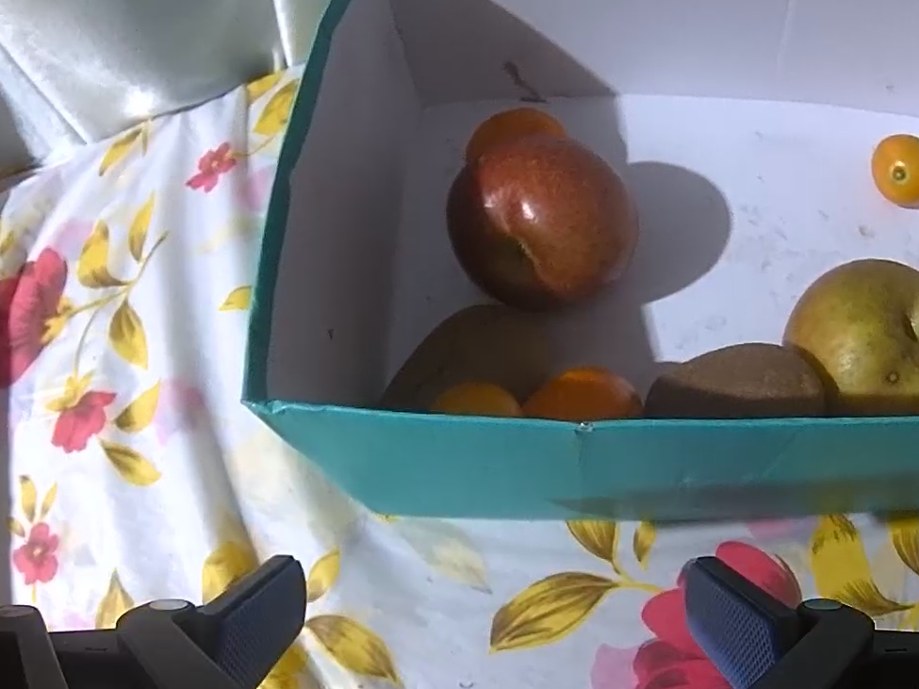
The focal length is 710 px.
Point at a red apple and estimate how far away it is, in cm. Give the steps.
Pixel: (539, 215)
Edges: (452, 244), (629, 198)
Span in pixels = √((629 - 452)² + (244 - 198)²) = 183 px
Real span ≈ 6.4 cm
Depth = focal length × real span / span in pixels = 710 × 6.4 / 183 = 24.8 cm
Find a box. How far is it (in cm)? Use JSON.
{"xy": [738, 57], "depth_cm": 28.4}
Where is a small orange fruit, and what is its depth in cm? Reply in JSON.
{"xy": [901, 159], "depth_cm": 25.7}
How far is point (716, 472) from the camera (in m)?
0.175
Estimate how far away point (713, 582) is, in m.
0.122
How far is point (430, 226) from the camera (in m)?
0.298
